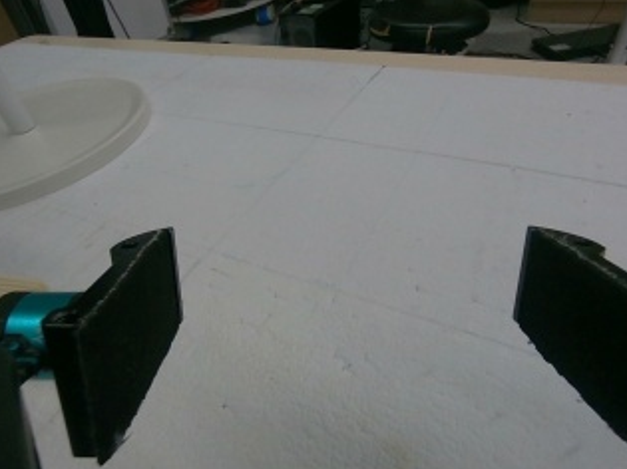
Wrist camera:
[request] does the spot at (389, 352) exceed 0.2 m in distance from the camera
[reply] no
[request] Tell me the distance from the viewpoint to the spot at (498, 398).
[reply] around 0.154 m
[request] Depth check: is the spot at (295, 253) in front of the spot at (327, 390) from the camera's point of view?
[reply] no
[request] closer one? the spot at (196, 362) / the spot at (217, 38)
[reply] the spot at (196, 362)
[request] Roughly how far is the spot at (295, 253) from the spot at (389, 352) in the actual scene?
[reply] around 0.073 m
